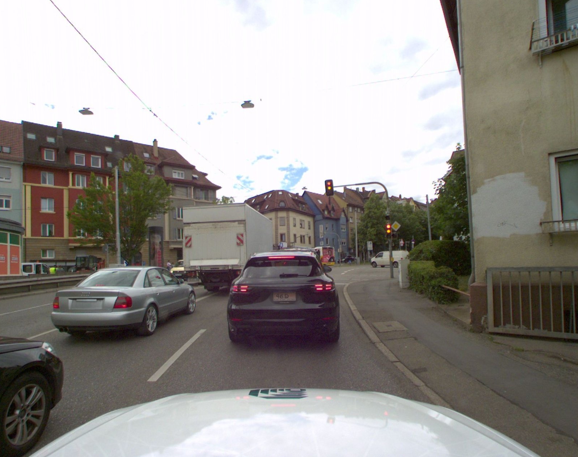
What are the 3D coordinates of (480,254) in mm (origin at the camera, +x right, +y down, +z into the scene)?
(3429, 484, 6467)

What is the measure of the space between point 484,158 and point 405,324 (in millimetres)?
3375

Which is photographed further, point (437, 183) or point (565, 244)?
point (437, 183)

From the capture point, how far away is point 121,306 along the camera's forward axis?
242 inches

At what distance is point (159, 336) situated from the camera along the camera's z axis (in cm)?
668

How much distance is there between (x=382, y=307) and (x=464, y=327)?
2.65 m

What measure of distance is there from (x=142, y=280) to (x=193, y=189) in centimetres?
5163

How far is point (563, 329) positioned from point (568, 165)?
8.75 feet

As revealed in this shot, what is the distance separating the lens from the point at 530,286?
594 centimetres

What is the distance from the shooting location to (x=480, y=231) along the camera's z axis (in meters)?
6.48

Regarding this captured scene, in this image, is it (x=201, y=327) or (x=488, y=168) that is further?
(x=201, y=327)

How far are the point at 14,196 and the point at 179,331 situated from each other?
153 ft

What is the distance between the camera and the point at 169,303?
766 centimetres

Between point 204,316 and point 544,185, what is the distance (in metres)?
7.44

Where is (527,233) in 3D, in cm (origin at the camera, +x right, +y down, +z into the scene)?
(400, 10, 612)

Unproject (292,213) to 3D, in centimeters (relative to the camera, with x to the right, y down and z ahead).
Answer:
(29, -279, 7111)

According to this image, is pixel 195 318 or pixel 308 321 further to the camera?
pixel 195 318

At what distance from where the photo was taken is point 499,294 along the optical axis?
6.10 m

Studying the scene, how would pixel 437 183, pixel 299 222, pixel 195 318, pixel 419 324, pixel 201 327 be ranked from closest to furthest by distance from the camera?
pixel 419 324 < pixel 201 327 < pixel 195 318 < pixel 437 183 < pixel 299 222

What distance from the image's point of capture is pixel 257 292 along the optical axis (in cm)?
556

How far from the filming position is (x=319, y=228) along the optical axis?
79.0m

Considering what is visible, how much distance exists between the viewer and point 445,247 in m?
16.2

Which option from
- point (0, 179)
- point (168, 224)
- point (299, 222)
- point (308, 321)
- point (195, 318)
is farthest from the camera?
point (299, 222)
